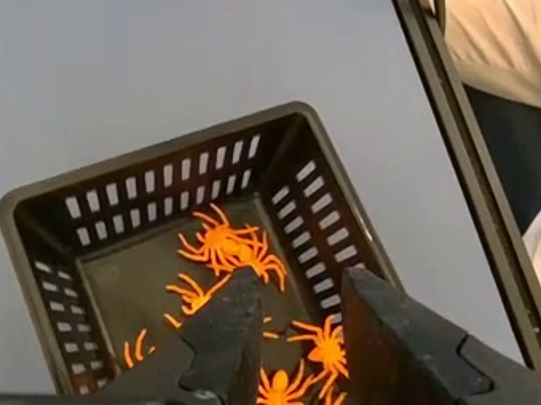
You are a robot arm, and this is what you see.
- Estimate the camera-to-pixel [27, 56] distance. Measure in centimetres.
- 22.4 centimetres.
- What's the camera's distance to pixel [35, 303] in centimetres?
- 14.4 centimetres, roughly.
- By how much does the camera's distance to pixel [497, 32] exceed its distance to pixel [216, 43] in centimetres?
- 42.3 centimetres farther.
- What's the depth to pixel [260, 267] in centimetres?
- Depth: 21.2 centimetres.
